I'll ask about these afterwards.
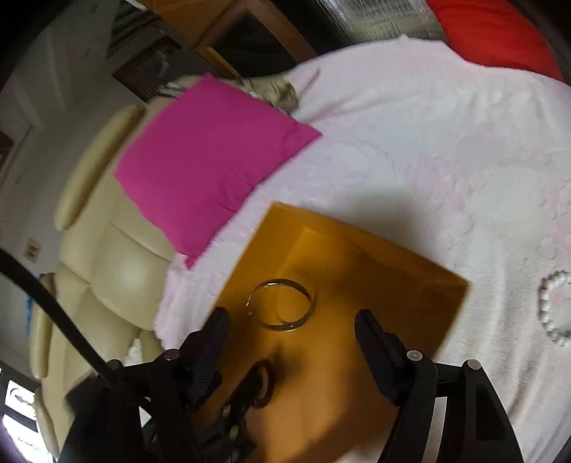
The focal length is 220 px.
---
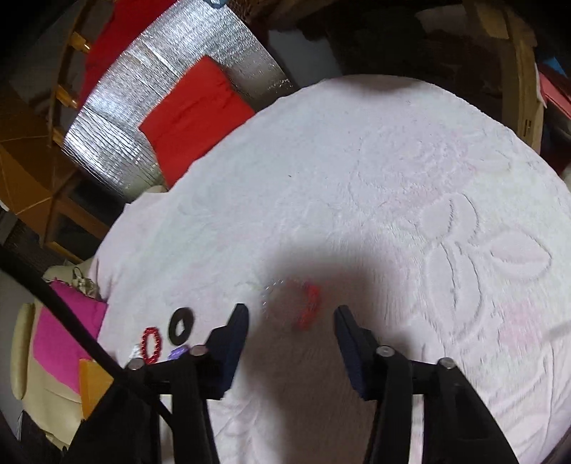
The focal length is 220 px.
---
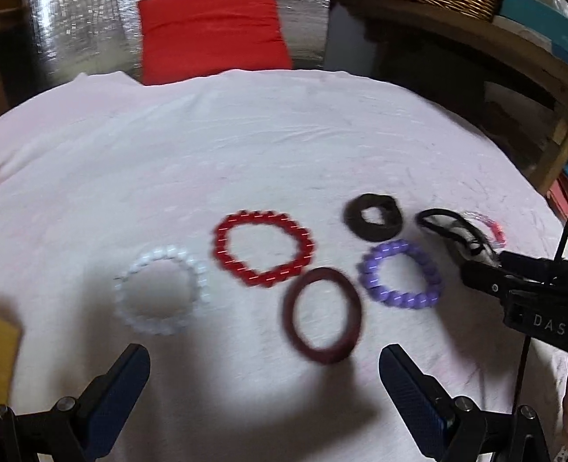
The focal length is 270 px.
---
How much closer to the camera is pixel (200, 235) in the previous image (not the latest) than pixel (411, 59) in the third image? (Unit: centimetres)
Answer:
47.8 centimetres
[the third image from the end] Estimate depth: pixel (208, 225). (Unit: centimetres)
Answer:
roughly 39.5 centimetres
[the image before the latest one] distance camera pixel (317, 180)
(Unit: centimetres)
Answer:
roughly 22.5 centimetres
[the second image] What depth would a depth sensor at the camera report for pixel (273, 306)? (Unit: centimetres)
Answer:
roughly 17.9 centimetres
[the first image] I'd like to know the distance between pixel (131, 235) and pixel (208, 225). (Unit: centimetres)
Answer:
roughly 25.9 centimetres
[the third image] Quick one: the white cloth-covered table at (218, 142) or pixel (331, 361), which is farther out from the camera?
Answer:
the white cloth-covered table at (218, 142)
